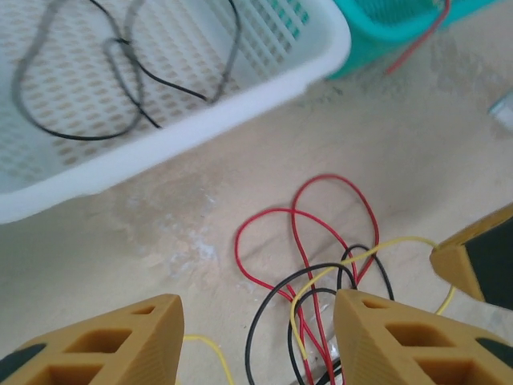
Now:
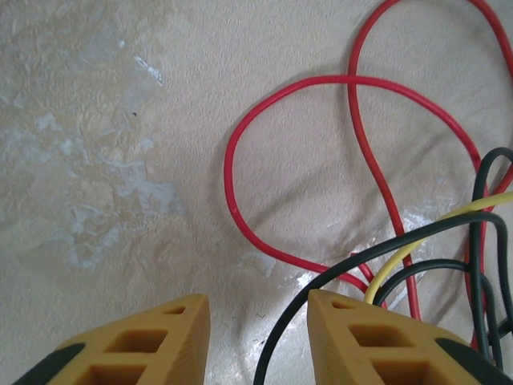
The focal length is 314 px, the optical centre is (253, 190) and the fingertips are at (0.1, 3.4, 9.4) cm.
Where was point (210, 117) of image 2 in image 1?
[232, 220]
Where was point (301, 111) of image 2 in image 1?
[271, 222]
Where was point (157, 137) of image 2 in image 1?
[210, 226]
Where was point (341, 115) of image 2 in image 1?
[288, 225]
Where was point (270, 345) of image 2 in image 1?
[253, 327]
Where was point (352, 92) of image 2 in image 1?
[293, 216]
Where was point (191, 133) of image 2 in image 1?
[224, 226]
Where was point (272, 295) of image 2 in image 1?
[252, 303]
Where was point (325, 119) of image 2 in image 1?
[281, 226]
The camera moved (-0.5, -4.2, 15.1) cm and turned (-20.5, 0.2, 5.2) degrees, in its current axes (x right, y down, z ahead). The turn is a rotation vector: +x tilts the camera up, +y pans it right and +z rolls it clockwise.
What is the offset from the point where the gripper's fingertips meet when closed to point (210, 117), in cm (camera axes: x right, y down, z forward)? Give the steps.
Same point in image 1: (232, 220)
Lens distortion: small, but the point shifts too little to triangulate reliably
Estimated depth ≈ 11.1 cm
Right of the camera = (x - centre x) · depth / focal length = (210 - 253) · 11.1 / 314 = -1.5 cm
Down from the camera = (y - centre y) · depth / focal length = (117 - 190) · 11.1 / 314 = -2.6 cm
Offset = (right, down, depth) - fingertips = (-1.5, -2.6, 11.1) - (0.1, 3.4, 9.4) = (-1.6, -6.0, 1.7) cm
Between the fingers? no
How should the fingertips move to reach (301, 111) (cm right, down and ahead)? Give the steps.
Same point in image 1: (271, 222)
Lens distortion: small
Corrected for the turn = (271, 222) rotated by (20.5, -0.2, -5.2) degrees = (268, 106)
Shift in x = 268 - 301 = -33 px
Pixels from centre = 268 - 253 = 15 px
Depth = (focal length · move right - pixels from centre · move ahead) / shift = (314 · (-0.5) - 15 · 15.1) / (-33) = (-157 - 226.5) / (-33) = -383.5 / (-33) = 11.6 cm
Right of the camera = (x - centre x) · depth / focal length = (301 - 253) · 11.6 / 314 = 1.8 cm
Down from the camera = (y - centre y) · depth / focal length = (111 - 190) · 11.6 / 314 = -2.9 cm
Offset = (right, down, depth) - fingertips = (1.8, -2.9, 11.6) - (0.1, 3.4, 9.4) = (1.7, -6.3, 2.2) cm
Between the fingers? no
